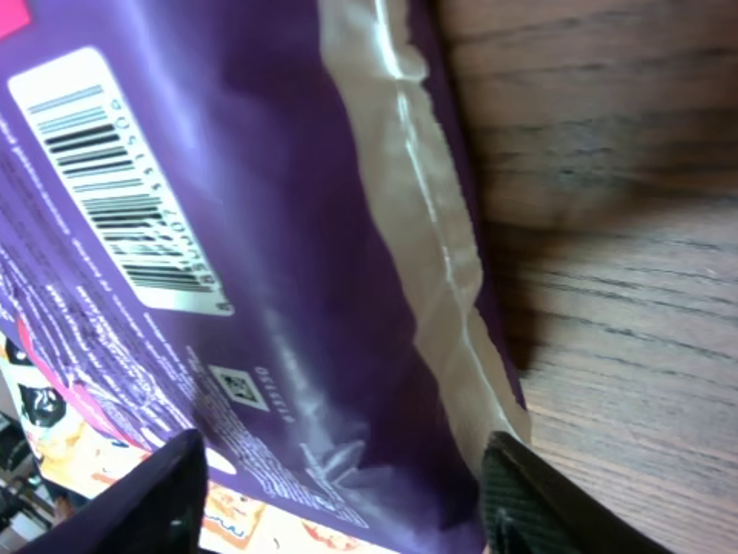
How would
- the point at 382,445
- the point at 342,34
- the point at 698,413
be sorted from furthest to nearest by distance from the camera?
the point at 698,413 → the point at 382,445 → the point at 342,34

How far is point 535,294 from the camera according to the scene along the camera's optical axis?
0.374 feet

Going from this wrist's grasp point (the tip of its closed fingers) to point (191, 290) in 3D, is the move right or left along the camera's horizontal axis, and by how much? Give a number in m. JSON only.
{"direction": "left", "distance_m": 0.021}

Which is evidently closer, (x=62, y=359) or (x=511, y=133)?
(x=511, y=133)

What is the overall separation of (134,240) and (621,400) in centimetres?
11.3

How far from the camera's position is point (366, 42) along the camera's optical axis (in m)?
0.07

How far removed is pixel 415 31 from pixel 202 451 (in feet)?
0.26

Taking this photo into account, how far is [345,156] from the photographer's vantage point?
66mm

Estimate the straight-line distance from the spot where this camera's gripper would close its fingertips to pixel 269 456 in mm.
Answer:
14

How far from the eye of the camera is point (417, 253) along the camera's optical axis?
8.0 cm

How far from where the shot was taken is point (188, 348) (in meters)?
0.08

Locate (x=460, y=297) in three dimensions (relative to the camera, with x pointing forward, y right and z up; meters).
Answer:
(0.091, 0.016, -0.004)

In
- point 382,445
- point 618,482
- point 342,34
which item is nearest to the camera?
point 342,34

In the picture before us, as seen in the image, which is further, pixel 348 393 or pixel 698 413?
pixel 698 413

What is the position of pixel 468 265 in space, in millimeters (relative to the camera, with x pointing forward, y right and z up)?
(91, 18, 2)

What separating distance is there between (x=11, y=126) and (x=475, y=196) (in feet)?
0.27

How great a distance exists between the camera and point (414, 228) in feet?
0.26

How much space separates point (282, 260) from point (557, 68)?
5.5 centimetres

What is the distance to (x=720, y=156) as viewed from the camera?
8.0 centimetres

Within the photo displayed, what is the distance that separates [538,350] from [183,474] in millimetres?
85

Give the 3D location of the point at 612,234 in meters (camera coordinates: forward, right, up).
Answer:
(0.097, 0.046, 0.008)

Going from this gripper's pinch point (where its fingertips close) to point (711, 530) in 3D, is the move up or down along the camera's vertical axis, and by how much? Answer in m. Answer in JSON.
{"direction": "down", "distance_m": 0.033}

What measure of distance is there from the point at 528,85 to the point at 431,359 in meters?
0.05

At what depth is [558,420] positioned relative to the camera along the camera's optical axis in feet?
0.45

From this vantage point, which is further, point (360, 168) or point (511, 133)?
point (511, 133)

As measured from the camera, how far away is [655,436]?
0.12 meters

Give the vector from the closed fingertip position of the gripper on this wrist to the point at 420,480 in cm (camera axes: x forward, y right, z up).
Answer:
(-0.5, 1.5, -0.2)
